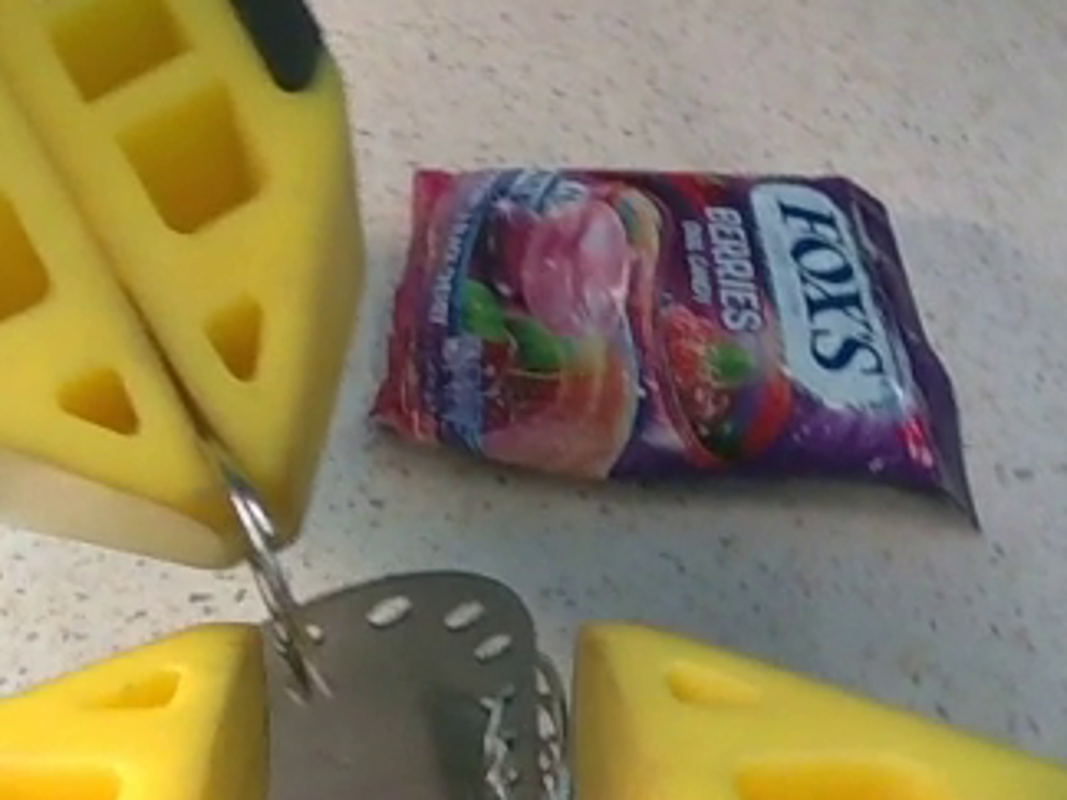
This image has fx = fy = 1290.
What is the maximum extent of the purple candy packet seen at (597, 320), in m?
0.157 m, roughly.

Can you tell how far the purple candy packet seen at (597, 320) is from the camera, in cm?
It's 37.1 cm away.

